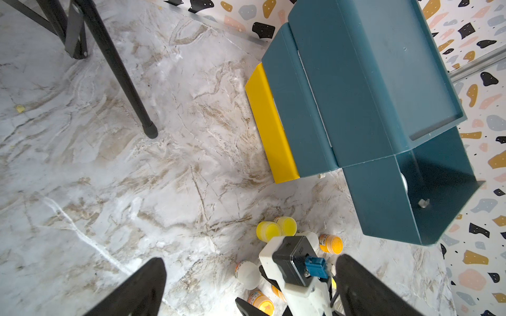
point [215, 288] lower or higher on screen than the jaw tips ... lower
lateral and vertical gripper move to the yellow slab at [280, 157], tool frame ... 5 cm to the right / 4 cm down
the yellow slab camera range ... 32 cm
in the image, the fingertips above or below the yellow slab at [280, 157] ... below
